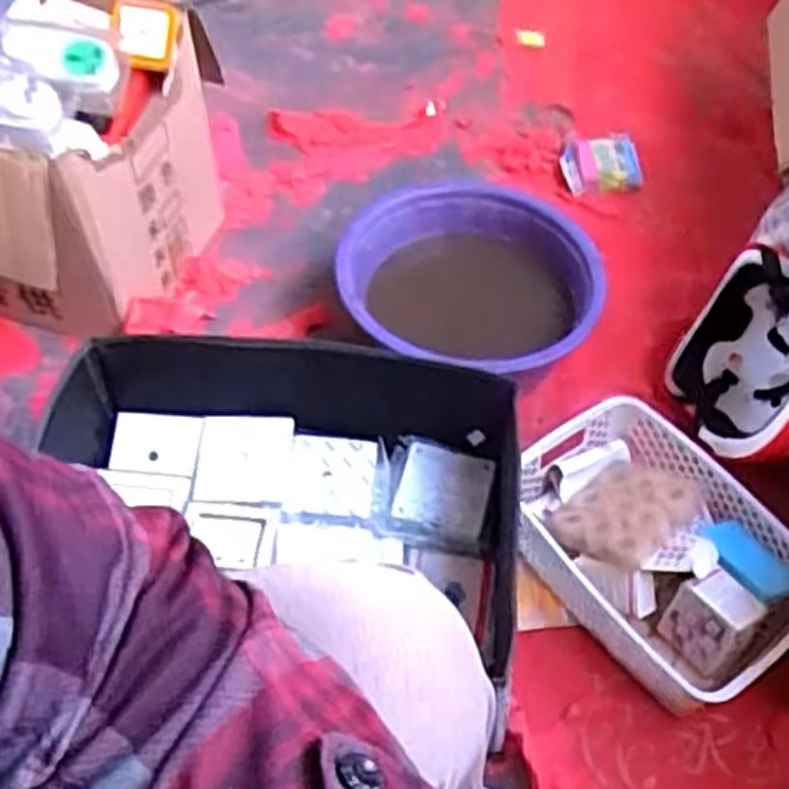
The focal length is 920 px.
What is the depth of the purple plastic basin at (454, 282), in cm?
106.8
